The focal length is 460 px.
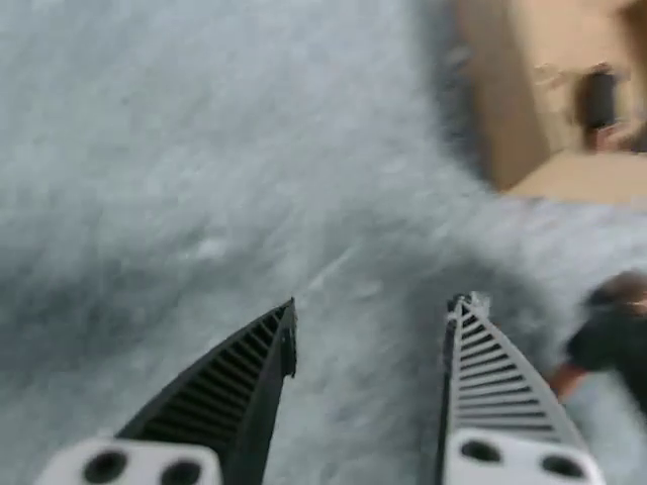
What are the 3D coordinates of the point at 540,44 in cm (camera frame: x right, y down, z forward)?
(13.6, -12.3, 28.6)

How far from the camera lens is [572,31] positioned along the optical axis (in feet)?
0.975

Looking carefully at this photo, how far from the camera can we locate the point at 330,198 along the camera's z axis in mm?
219

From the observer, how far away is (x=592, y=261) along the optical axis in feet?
0.782

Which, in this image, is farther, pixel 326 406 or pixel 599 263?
pixel 599 263

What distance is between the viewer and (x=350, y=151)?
0.231m

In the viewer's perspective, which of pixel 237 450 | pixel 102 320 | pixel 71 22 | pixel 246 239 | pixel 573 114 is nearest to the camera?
pixel 237 450

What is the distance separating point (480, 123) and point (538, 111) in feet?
0.144

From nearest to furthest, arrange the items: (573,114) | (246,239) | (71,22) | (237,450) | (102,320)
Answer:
(237,450) < (102,320) < (246,239) < (71,22) < (573,114)

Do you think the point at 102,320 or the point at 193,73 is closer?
the point at 102,320

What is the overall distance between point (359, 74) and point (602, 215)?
15.3 centimetres

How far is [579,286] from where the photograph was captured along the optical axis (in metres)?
0.231

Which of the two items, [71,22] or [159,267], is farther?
[71,22]

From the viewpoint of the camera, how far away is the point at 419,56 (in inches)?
10.41

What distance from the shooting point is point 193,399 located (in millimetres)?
92

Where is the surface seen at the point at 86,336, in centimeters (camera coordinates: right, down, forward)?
(-9.1, 3.7, 17.6)

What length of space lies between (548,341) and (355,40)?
0.617ft

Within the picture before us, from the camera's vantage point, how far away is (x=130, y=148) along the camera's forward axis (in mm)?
207

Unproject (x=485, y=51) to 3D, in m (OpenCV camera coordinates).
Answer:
(0.094, -0.111, 0.266)

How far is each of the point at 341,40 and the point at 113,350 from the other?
19.6 cm

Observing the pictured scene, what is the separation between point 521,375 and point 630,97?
27.4 cm

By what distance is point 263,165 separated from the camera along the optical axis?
0.218 metres

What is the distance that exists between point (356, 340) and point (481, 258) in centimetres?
7.8
